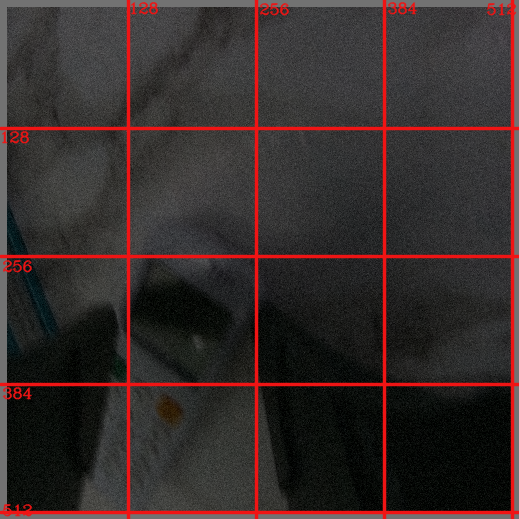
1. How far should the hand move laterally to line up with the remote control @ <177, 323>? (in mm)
2 mm to the left
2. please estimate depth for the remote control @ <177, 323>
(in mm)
145 mm
